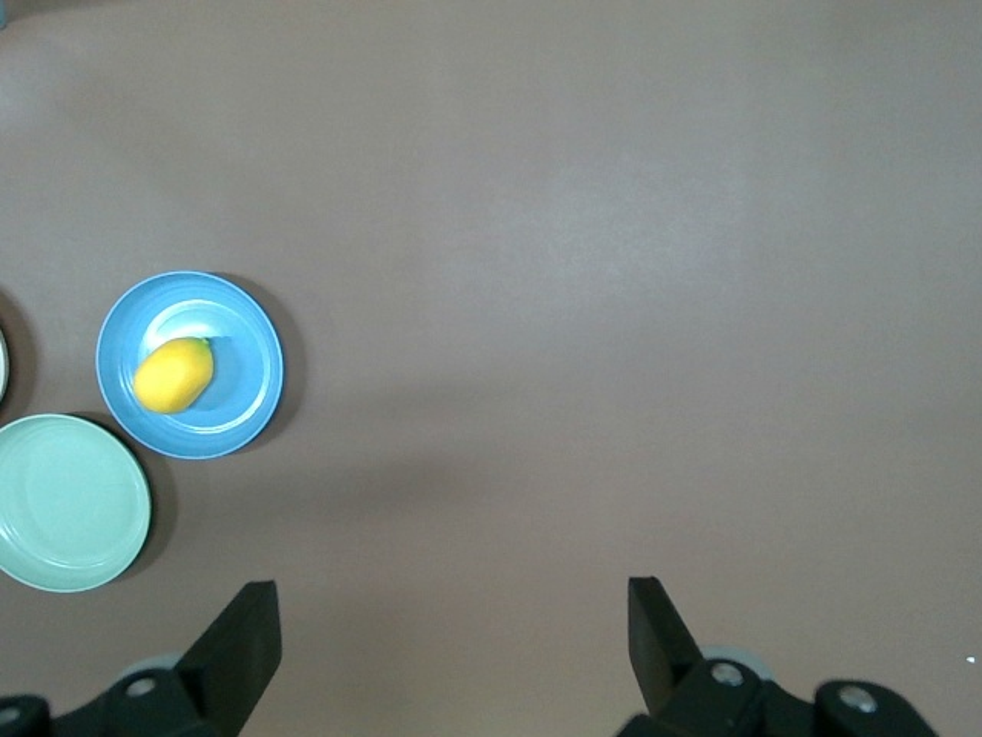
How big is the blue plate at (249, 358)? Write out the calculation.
Physical span ≈ 20.1 cm
Endpoints: (189, 271), (189, 459)
Apparent span = 459 − 271 = 188 px
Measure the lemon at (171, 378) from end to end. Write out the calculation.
Physical span ≈ 8.9 cm
Endpoints: (143, 407), (208, 342)
Apparent span = √((208 − 143)² + (407 − 342)²) = 92 px
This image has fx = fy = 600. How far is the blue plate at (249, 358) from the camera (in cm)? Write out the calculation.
Distance = focal length × physical span ÷ apparent span = 600 × 20.1 ÷ 188 = 64.1 cm
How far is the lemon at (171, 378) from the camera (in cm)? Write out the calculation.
Distance = focal length × physical span ÷ apparent span = 600 × 8.9 ÷ 92 = 58.0 cm
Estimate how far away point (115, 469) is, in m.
0.65
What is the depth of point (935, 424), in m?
0.63
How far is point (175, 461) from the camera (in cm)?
65.9
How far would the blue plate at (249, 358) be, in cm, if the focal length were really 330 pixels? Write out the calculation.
Distance = focal length × physical span ÷ apparent span = 330 × 20.1 ÷ 188 = 35.3 cm
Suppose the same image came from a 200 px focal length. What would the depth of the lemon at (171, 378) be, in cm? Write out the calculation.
Distance = focal length × physical span ÷ apparent span = 200 × 8.9 ÷ 92 = 19.3 cm
